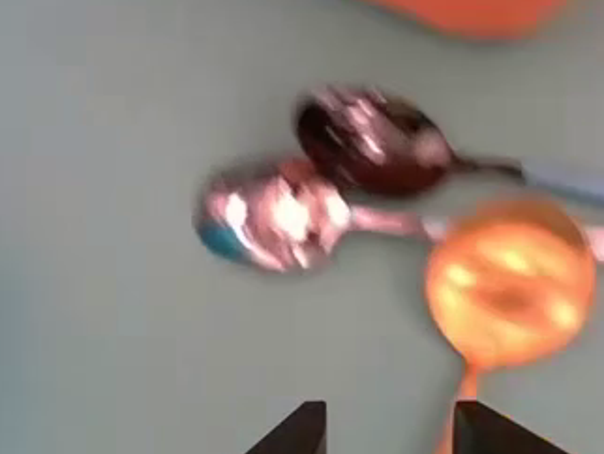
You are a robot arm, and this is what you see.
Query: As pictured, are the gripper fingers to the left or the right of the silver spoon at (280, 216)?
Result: right
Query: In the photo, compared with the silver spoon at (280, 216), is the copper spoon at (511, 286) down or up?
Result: down
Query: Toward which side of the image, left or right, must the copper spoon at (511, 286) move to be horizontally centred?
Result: left
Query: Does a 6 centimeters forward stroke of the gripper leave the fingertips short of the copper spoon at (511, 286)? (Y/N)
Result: Y
